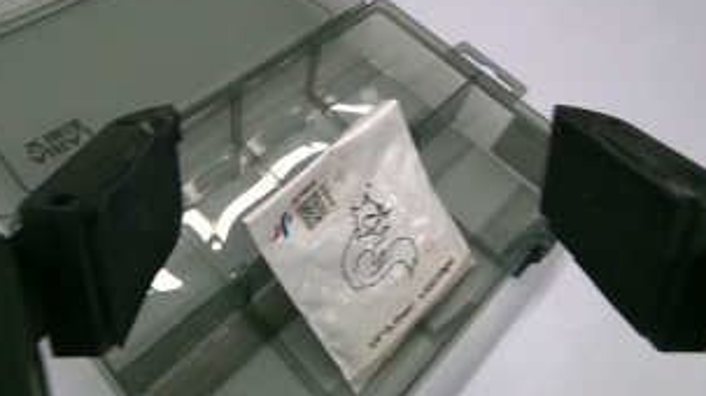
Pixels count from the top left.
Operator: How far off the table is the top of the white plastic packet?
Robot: 53 mm
